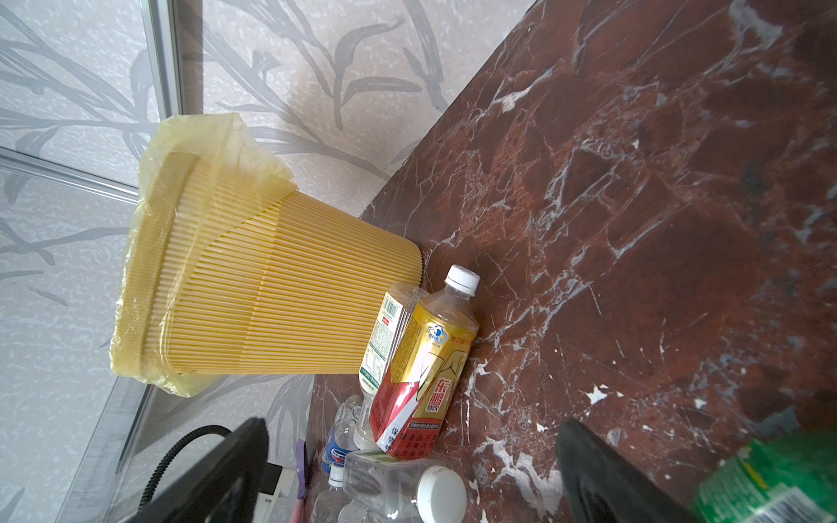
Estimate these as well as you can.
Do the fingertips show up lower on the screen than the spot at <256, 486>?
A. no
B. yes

A

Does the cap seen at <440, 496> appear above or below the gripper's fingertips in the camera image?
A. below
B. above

A

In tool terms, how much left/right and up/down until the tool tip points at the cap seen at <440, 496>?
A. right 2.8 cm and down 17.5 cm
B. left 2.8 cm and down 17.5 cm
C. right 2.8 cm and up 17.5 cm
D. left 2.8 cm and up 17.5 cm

A

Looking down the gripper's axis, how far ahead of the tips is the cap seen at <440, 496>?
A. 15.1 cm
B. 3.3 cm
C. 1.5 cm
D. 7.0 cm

D

